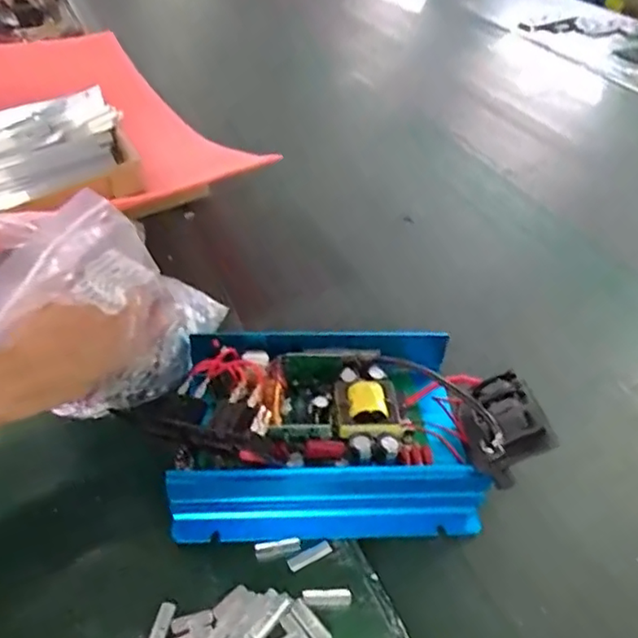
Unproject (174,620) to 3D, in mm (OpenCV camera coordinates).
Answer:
(-90, 188, 371)

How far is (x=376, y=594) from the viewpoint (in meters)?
0.385

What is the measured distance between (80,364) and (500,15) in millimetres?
1528

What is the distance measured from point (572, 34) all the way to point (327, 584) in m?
1.161

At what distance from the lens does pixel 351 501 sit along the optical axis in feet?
1.351

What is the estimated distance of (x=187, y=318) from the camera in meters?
0.500

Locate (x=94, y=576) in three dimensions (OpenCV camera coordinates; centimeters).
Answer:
(-15.3, 17.6, 40.7)

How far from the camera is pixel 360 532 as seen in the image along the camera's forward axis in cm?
42.7

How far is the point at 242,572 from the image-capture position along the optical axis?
39.4 cm

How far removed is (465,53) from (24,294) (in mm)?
1615

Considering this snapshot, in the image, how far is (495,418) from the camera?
0.402 m

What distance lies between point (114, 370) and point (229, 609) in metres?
0.183

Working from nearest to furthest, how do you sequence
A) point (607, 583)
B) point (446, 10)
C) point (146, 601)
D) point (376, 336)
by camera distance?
point (146, 601), point (376, 336), point (607, 583), point (446, 10)

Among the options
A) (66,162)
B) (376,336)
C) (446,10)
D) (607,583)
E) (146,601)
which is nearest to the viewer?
(146,601)

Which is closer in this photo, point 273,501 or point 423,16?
point 273,501

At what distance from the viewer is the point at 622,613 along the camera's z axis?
1.148 metres

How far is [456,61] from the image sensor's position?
1730mm

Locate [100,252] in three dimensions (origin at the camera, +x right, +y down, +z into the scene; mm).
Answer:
(-143, -43, 390)

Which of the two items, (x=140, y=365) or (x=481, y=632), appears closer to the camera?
(x=140, y=365)

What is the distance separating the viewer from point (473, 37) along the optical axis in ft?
5.360

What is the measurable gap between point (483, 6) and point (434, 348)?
4.434 ft

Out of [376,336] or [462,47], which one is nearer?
[376,336]

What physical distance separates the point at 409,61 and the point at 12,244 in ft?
5.214
